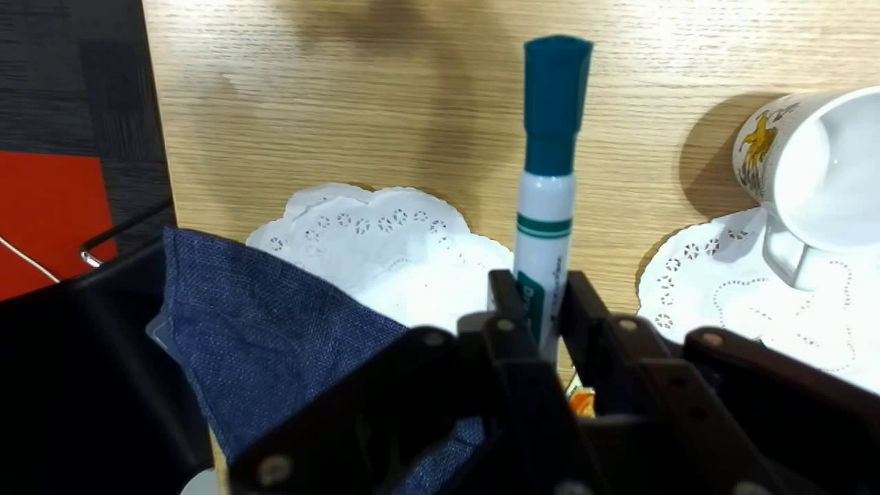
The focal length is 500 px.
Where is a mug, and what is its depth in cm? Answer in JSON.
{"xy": [808, 190], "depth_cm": 35.6}
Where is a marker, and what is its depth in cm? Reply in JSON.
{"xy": [557, 53], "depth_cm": 12.5}
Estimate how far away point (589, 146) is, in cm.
37.2
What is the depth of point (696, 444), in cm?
7.9
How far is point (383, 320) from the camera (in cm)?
43.7
